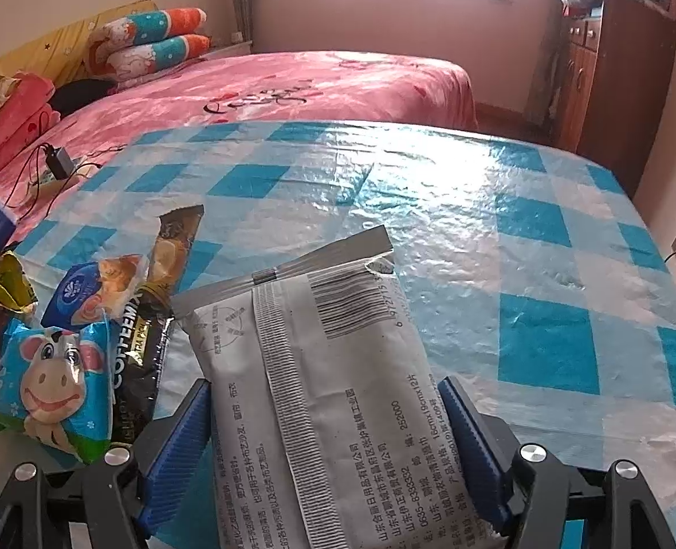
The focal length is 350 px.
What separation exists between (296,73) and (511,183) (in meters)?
1.033

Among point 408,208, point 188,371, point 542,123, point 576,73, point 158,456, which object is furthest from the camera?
point 542,123

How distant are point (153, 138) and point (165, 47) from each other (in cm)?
175.9

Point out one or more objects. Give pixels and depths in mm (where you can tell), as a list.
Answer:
- green-yellow wrapper (4, 309)
- small blue-and-orange packet (98, 289): 176 mm
- coffee stick (150, 337): 153 mm
- cow-print packet (52, 389): 114 mm
- blue-checked tablecloth (528, 234): 215 mm

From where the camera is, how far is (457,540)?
0.238 ft

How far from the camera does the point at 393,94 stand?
2.632 ft

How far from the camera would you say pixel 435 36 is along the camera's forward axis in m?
1.919

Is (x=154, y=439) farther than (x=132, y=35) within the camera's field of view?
No

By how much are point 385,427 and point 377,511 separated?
0.083 ft

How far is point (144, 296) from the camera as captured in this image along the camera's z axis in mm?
163

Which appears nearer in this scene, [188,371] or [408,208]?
[188,371]

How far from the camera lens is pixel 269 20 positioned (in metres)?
2.295

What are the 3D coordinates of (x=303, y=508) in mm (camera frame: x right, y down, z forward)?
(-9, 66, 84)

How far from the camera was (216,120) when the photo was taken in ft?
2.312

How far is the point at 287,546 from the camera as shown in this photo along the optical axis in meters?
0.077

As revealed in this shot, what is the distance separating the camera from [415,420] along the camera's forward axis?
9.4cm

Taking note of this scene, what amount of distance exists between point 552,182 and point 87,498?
0.353m

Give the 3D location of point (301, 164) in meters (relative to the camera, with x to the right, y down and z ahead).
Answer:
(-0.032, -0.098, 0.301)
